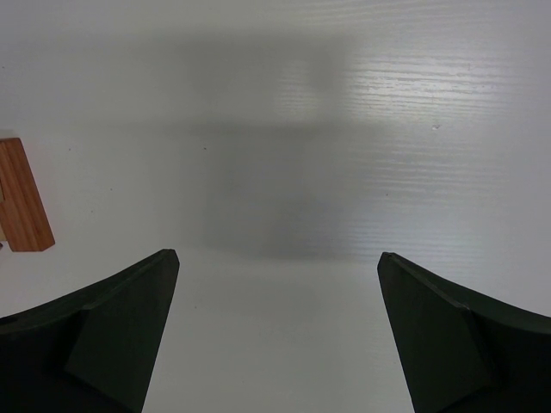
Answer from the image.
TCP lateral offset to the streaked brown wood block located at (23, 219) ... left by 196 mm
the streaked brown wood block located at (23, 219) approach depth from the jaw tips ... 85 mm
